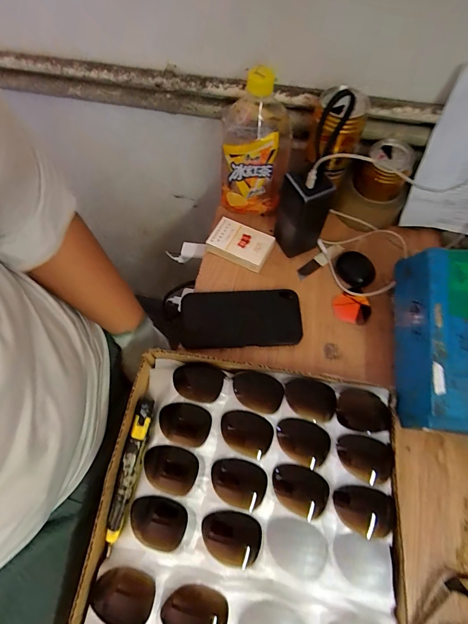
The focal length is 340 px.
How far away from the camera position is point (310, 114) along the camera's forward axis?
482 mm

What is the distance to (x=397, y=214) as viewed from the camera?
0.534 m

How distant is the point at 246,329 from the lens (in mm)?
608

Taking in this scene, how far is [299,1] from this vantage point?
0.973ft

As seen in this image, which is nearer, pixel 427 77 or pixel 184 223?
pixel 427 77

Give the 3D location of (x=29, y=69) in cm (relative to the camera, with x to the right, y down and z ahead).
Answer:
(-29.6, -35.1, 49.7)

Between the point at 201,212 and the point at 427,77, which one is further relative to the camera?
the point at 201,212

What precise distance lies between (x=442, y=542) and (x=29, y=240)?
55.5cm

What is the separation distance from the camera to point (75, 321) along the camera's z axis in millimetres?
445

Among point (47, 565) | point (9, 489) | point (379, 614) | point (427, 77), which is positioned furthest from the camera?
point (427, 77)

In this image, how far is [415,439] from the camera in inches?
16.55

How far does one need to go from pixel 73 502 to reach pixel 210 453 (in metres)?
0.176

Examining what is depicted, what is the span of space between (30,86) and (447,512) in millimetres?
799

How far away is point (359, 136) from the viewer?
1.447ft

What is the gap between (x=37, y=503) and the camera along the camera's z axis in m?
0.319

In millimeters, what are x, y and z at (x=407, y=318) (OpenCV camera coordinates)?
(206, 8, 407)

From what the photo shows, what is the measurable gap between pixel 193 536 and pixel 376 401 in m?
0.247

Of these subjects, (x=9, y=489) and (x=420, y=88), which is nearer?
(x=9, y=489)

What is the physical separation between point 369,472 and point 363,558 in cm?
9.1

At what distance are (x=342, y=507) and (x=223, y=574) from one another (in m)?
0.148

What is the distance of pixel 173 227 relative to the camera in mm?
791

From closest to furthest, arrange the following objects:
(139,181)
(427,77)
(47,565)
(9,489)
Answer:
1. (9,489)
2. (47,565)
3. (427,77)
4. (139,181)

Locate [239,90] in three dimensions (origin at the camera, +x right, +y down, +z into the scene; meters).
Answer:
(0.007, -0.299, 0.463)
